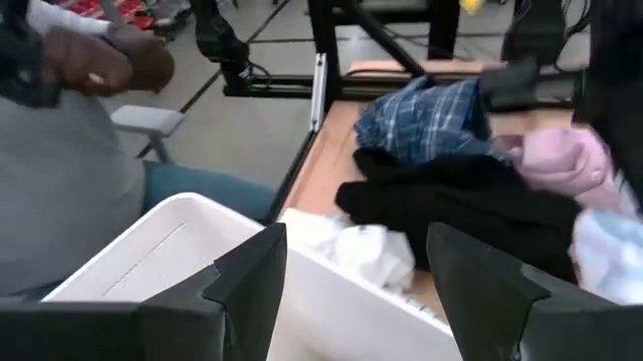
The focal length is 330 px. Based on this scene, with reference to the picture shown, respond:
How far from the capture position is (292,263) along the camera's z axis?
0.746 feet

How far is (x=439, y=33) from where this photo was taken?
3.092ft

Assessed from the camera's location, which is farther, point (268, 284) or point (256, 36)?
point (256, 36)

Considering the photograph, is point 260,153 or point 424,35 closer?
point 424,35

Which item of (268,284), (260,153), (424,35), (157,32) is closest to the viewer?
(268,284)

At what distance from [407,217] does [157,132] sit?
2.412 ft

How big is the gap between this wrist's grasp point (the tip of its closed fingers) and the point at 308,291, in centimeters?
15.1

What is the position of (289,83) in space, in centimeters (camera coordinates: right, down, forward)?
(-8.5, -23.5, 77.0)

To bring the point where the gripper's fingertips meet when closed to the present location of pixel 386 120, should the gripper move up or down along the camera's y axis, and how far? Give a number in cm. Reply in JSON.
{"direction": "up", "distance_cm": 10.7}

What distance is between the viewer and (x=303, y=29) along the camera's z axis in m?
3.14

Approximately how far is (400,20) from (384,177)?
73.1 cm

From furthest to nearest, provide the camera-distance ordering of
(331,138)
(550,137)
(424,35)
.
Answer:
1. (424,35)
2. (331,138)
3. (550,137)

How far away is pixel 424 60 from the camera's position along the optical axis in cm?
78.4

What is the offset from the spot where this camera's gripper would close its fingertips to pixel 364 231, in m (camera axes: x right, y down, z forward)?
(0.036, 0.040, 0.284)

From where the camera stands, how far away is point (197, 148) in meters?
2.17

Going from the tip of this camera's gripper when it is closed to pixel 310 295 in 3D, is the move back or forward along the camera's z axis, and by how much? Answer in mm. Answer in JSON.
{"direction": "forward", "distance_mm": 139}

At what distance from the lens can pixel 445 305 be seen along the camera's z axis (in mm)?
93

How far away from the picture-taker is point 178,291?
2.39 inches

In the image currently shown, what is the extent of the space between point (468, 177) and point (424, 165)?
0.193ft

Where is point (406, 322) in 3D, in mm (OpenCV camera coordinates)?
(45, 78, 182)

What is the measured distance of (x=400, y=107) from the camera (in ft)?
1.53

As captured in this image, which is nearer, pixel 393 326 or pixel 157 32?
pixel 393 326

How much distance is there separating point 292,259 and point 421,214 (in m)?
0.21

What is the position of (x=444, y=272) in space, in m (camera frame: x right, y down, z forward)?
(0.034, 0.025, 0.093)

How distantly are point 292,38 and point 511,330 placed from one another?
3.31 metres

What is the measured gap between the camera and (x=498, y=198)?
383mm

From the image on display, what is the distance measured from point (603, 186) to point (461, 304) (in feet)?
1.35
